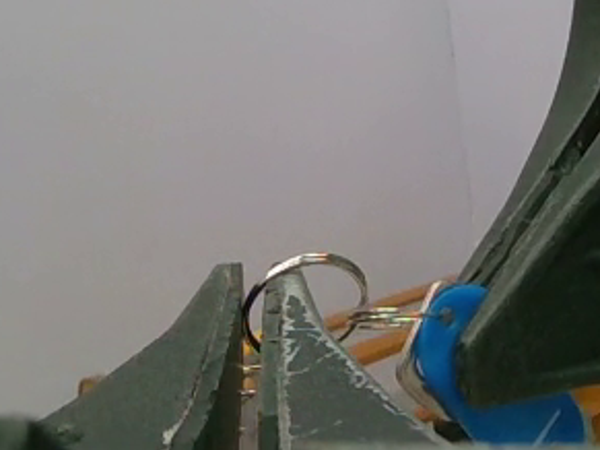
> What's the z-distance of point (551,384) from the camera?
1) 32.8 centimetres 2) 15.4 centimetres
2
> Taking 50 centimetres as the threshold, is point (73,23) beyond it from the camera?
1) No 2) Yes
2
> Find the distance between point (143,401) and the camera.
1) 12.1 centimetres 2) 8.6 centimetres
2
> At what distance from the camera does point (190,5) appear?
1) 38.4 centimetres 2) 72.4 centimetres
2
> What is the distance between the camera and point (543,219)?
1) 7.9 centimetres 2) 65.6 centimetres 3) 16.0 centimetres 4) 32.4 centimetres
3
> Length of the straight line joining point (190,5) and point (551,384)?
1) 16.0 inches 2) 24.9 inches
2
